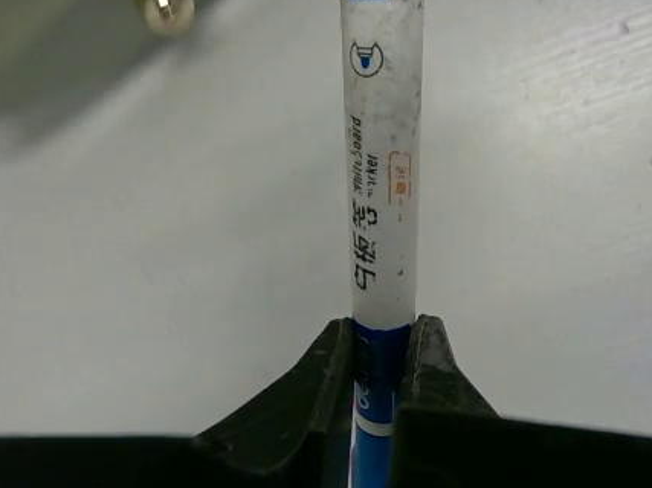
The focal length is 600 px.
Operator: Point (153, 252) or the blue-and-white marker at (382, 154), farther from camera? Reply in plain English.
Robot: Between point (153, 252) and the blue-and-white marker at (382, 154), the one lying at greater depth is point (153, 252).
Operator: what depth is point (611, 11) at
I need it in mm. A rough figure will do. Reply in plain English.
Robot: The z-distance from the camera to point (611, 11) is 263mm.
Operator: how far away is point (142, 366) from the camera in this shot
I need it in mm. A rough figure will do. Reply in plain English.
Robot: Along the camera's viewing axis, point (142, 366) is 345mm out.
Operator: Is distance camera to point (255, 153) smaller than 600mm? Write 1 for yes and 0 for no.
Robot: 1
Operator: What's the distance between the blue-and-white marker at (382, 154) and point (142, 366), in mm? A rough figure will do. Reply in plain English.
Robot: The estimated distance from point (142, 366) to the blue-and-white marker at (382, 154) is 270mm.
